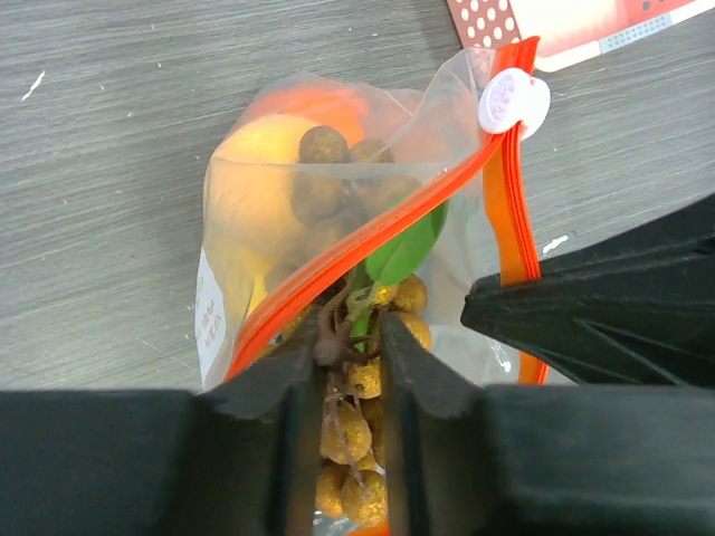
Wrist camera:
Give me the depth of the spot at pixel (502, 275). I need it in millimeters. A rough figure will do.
Roughly 139 millimeters
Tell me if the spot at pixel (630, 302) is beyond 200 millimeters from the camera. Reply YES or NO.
NO
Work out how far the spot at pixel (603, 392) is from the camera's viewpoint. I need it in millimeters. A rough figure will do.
Roughly 35 millimeters
